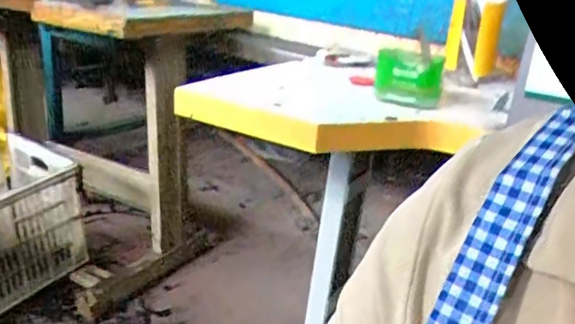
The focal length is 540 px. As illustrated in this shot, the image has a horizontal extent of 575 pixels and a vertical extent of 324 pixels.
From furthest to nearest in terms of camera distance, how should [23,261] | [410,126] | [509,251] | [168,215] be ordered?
[168,215] > [23,261] > [410,126] > [509,251]

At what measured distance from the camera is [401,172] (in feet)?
3.487

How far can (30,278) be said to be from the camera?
1.389m

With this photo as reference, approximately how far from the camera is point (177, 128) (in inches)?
56.64

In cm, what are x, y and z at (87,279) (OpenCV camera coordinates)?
(-55.5, 32.6, 148.8)

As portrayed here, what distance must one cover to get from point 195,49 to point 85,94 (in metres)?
1.243

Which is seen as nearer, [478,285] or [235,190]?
[478,285]

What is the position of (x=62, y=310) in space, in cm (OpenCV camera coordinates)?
(-58.9, 38.9, 140.0)

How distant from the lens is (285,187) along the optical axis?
2.301 meters

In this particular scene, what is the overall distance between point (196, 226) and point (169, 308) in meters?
0.296

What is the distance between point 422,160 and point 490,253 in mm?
884

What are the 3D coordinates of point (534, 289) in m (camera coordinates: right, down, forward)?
(0.102, 0.052, 0.220)

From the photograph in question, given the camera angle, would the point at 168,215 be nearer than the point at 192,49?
No

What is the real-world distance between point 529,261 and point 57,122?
236.1 centimetres

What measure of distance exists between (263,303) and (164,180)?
1.486 feet

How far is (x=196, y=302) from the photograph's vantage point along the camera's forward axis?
1503mm

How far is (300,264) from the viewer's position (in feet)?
5.662

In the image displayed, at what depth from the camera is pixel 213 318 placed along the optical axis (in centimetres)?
145.5

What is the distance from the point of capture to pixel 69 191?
1456mm

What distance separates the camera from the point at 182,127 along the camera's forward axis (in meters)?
1.493

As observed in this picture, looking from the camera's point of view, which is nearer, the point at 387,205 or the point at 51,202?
the point at 387,205

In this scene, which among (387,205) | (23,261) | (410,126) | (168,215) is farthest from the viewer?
(168,215)

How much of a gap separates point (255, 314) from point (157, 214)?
1.322 feet
